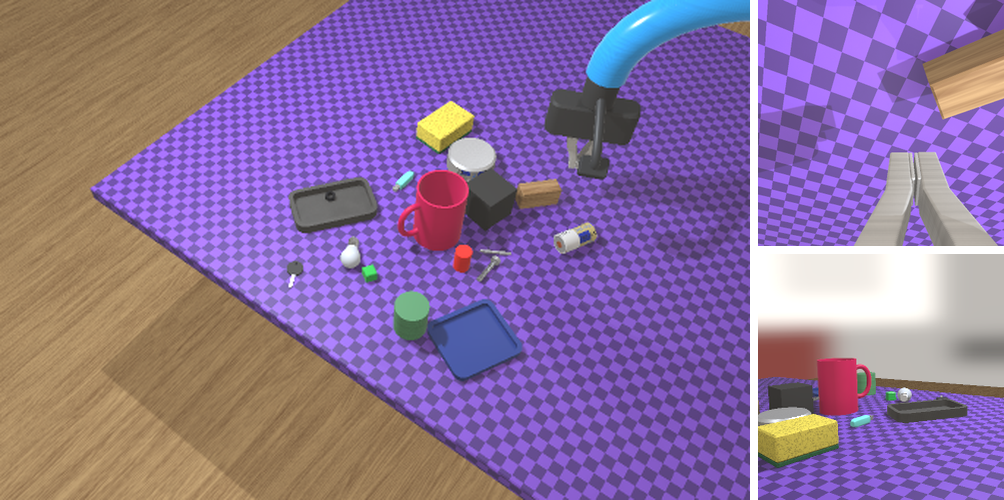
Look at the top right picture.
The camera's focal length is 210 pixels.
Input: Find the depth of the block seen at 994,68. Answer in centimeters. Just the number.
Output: 11.0
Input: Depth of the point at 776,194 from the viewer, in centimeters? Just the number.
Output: 25.0
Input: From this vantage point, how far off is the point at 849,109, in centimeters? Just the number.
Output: 17.5
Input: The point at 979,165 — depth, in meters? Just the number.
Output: 0.209
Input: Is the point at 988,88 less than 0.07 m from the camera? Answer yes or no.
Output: No.
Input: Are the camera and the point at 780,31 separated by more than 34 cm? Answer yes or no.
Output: No.
